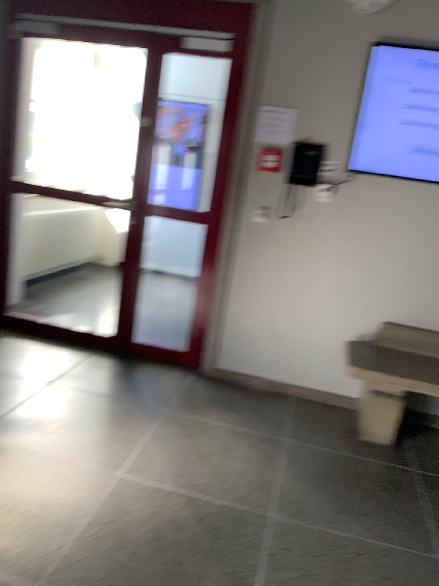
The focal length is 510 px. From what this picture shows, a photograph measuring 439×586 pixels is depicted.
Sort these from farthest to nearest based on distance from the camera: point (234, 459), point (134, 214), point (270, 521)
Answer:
point (134, 214) > point (234, 459) > point (270, 521)

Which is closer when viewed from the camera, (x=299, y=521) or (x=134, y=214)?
(x=299, y=521)

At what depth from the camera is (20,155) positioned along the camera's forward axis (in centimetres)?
379

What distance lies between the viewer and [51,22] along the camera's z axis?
3.35 m

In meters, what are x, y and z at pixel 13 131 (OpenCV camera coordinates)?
(-1.47, -1.16, 3.65)

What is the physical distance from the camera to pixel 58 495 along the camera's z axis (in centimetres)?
211

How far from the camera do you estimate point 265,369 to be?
11.4ft

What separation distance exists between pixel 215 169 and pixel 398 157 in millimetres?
1126

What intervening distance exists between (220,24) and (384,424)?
258cm

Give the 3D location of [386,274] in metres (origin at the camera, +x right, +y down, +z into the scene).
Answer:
(1.04, -0.12, 3.18)

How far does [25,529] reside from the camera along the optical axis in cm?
190

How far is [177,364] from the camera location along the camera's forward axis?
364 cm

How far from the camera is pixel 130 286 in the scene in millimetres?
3611

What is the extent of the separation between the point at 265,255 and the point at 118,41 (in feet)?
5.51

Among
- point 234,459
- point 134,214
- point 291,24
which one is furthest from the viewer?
point 134,214

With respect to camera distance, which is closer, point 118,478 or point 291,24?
point 118,478

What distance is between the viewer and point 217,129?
10.6 ft

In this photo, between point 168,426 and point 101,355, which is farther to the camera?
point 101,355

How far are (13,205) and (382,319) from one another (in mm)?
2714

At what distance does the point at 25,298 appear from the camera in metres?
4.75

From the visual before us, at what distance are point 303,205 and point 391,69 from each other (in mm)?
905

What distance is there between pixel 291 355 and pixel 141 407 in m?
1.06

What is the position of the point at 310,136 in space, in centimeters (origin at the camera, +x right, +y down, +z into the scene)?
(56, -96, 312)
